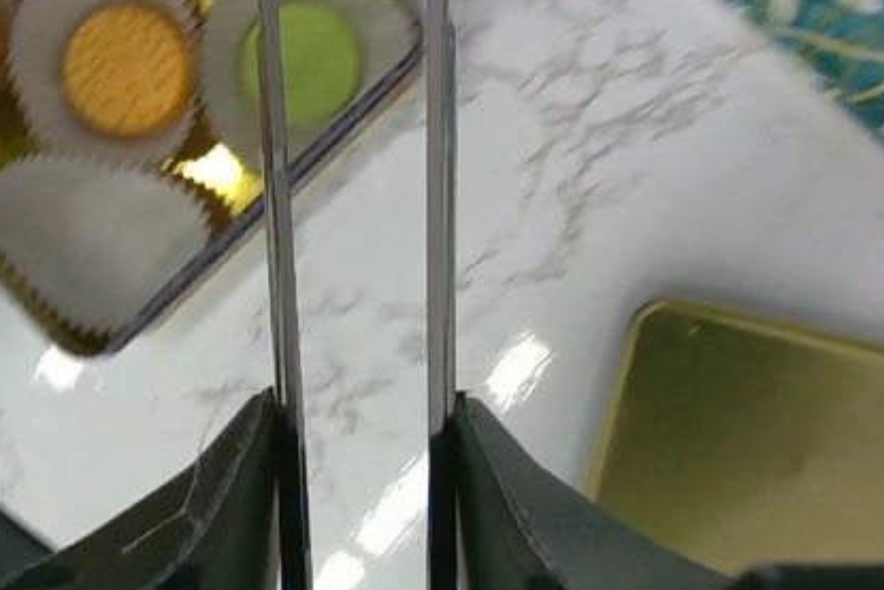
If the photo were mistakenly rotated 180 degrees and then flipped top-to-bottom, which side of centre would the gold tray seen at x=761, y=441 be on, right or left?
[A] left [B] right
-> A
If air were blown at the round orange cookie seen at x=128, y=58 from the outside inward toward the photo's middle, which way would the round orange cookie be pushed, right or left?
[A] left [B] right
-> B
Which half, bottom or top, does the round orange cookie occupy after the frame is given a three-quarter turn anticlockwise?
[A] top [B] bottom
-> A
If the gold tray seen at x=761, y=441 is the target, which direction of camera turn would correct the aim, right or left?
[A] right [B] left
-> A
